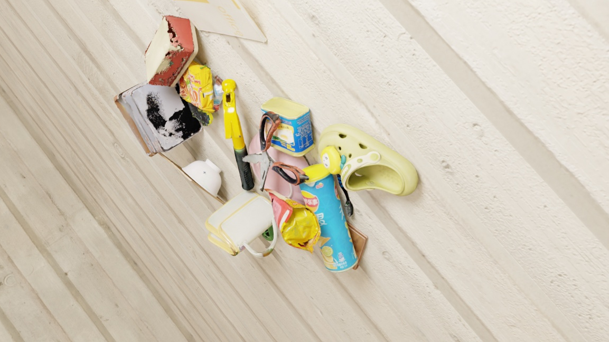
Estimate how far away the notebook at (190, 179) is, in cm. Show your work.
Edge pixels: (159, 153), (224, 203)
True size across the line of sight ~ 22.6 cm
Size in the image = sqrt((224 - 159)**2 + (203 - 153)**2) = 82 px
Focal length ~ 480 px
Distance = focal length * true size / size in the image = 480 * 22.6 / 82 = 132.3 cm
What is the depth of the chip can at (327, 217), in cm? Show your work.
Edge pixels: (311, 165), (342, 272)
True size across the line of sight ~ 21.7 cm
Size in the image = sqrt((342 - 311)**2 + (272 - 165)**2) = 111 px
Distance = focal length * true size / size in the image = 480 * 21.7 / 111 = 93.8 cm
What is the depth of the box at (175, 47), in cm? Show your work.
Edge pixels: (188, 19), (154, 85)
True size across the line of sight ~ 15.9 cm
Size in the image = sqrt((188 - 154)**2 + (85 - 19)**2) = 74 px
Distance = focal length * true size / size in the image = 480 * 15.9 / 74 = 103.1 cm
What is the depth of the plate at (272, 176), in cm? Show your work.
Edge pixels: (249, 144), (309, 165)
True size across the line of sight ~ 13.7 cm
Size in the image = sqrt((309 - 249)**2 + (165 - 144)**2) = 64 px
Distance = focal length * true size / size in the image = 480 * 13.7 / 64 = 102.8 cm
